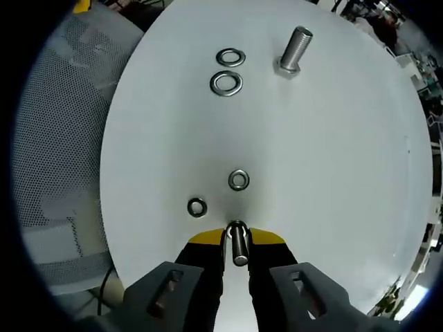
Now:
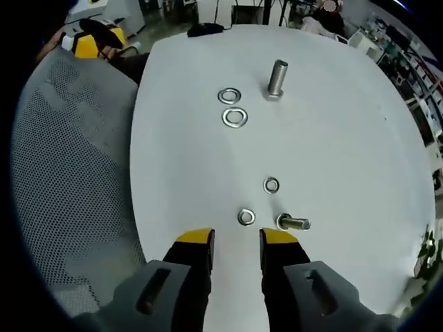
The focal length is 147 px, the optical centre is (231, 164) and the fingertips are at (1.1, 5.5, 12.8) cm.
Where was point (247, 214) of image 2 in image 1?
[198, 205]
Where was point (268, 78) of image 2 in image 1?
[285, 46]
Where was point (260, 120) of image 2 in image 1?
[256, 93]
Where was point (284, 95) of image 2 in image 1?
[300, 74]
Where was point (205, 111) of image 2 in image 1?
[196, 70]
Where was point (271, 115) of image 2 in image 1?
[272, 91]
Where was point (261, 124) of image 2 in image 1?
[256, 98]
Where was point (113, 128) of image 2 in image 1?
[108, 75]
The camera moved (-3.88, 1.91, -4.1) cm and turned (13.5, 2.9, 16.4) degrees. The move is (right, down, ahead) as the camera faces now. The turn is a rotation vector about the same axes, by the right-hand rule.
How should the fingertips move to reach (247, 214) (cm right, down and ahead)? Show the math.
Same point in image 1: (198, 205)
Lens distortion: small
Without the rotation = (198, 205) rotated by (-13.5, -2.9, -16.4) degrees = (206, 256)
Parallax in y = 256 - 214 = 42 px
Pixels from centre = 256 - 164 = 92 px
Depth = (focal length * move down - pixels from centre * move ahead) / parallax = (147 * 1.91 - 92 * (-4.1)) / 42 = (280.77 - (-377.2)) / 42 = 657.97 / 42 = 15.7 cm
Right of the camera ≈ 1.8 cm
Down from the camera ≈ 5.6 cm
Offset = (right, down, depth) - fingertips = (1.8, 5.6, 15.7) - (1.1, 5.5, 12.8) = (0.7, 0.1, 2.9) cm
Between the fingers? no
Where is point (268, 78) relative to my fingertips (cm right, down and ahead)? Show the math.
Same point in image 1: (285, 46)
Lens distortion: too large to triangulate
Depth by eye ≈ 23.3 cm
Right of the camera ≈ 6.9 cm
Down from the camera ≈ -16.1 cm
Offset = (right, down, depth) - fingertips = (6.9, -16.1, 23.3) - (1.1, 5.5, 12.8) = (5.8, -21.6, 10.5) cm
Between the fingers? no
